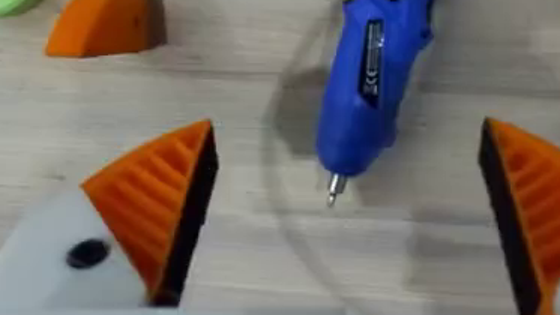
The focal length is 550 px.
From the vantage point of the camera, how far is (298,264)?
0.39m

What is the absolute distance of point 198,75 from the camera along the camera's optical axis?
0.37m

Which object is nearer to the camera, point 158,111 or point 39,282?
point 39,282

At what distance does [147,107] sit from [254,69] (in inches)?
3.03

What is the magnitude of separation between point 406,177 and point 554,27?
5.29 inches

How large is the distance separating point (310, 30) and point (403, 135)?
0.300ft

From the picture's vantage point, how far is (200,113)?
37.2 centimetres

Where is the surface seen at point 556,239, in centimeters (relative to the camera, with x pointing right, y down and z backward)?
(6.7, 2.0, -13.0)

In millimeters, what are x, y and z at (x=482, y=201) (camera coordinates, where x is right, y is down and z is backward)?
(134, 30, -356)

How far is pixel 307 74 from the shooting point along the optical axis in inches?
13.98

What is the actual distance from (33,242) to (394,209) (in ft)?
0.89

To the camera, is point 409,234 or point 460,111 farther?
point 409,234

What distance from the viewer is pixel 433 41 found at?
33.7 cm

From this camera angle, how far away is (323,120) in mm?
326

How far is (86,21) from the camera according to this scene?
29.2cm

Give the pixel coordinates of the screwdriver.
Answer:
(385, 24)

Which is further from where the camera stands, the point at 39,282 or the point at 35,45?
the point at 35,45

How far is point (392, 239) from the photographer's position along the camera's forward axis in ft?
1.22
